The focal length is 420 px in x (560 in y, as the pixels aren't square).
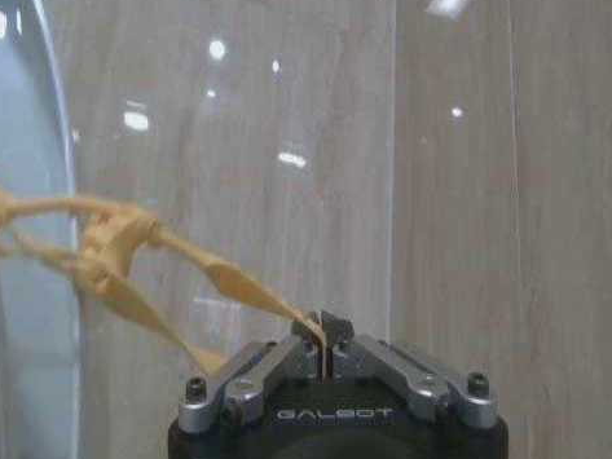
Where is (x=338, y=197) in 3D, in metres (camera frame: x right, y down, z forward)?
(0.048, -0.035, 0.607)

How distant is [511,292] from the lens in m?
0.386

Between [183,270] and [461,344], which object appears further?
[183,270]

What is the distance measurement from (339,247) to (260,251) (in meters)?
0.113

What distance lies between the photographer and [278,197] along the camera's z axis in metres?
0.581

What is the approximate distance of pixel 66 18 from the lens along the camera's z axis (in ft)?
1.772

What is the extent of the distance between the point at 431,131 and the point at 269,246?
24.6 centimetres

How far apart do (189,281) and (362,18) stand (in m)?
0.422

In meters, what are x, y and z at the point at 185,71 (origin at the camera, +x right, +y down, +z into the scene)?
(-0.167, -0.165, 0.576)

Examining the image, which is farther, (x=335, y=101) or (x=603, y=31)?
(x=335, y=101)

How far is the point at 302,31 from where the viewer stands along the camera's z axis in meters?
0.646

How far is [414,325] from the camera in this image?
0.547m

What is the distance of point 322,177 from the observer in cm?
60.7

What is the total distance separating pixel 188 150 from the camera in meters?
0.556

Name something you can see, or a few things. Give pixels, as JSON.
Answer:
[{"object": "yellow tie", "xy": [109, 256]}]

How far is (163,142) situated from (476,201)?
39.0 cm

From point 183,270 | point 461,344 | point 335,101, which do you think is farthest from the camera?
point 335,101

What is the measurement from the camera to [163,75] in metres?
0.566
